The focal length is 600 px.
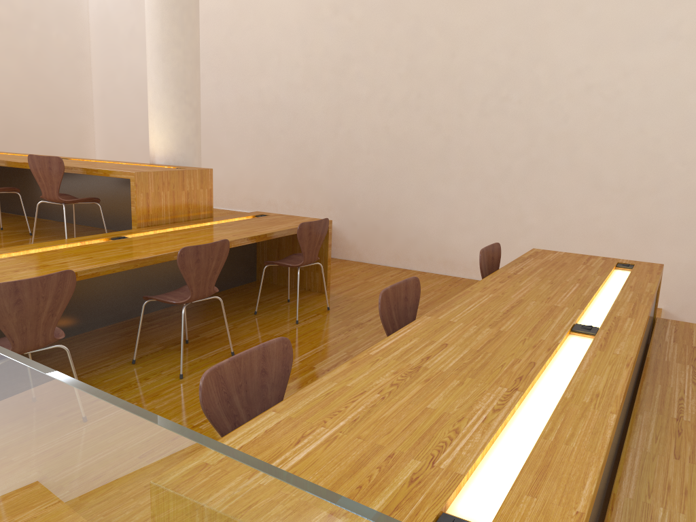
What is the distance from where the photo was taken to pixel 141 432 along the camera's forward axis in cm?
110

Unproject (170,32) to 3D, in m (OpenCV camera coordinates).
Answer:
(-1.40, -1.81, 4.78)

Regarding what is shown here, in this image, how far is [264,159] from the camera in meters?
6.61

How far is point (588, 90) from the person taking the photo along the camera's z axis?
16.0ft

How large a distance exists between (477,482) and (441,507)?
6.2 inches

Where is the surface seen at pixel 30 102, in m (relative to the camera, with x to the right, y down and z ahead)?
(-3.74, -1.86, 7.11)

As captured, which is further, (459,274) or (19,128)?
(19,128)

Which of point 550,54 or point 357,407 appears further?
point 550,54

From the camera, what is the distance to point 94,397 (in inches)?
46.2

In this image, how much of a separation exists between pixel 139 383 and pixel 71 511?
1.86 m

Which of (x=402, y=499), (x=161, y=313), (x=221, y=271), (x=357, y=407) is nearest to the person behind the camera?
(x=402, y=499)

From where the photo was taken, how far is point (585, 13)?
189 inches

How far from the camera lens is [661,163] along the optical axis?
4709mm

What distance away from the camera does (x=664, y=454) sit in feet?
6.52

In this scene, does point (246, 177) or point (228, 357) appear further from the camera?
point (246, 177)

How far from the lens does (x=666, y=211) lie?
4747 millimetres

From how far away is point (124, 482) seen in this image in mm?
1160

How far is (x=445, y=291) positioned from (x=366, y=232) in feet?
4.21

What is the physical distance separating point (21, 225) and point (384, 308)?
434 cm

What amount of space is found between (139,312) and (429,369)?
290cm

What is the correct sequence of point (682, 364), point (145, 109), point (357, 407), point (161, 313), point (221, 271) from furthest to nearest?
1. point (145, 109)
2. point (221, 271)
3. point (161, 313)
4. point (682, 364)
5. point (357, 407)

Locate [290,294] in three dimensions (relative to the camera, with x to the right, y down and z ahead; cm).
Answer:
(-46, 27, 487)

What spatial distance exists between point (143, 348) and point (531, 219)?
11.2 ft
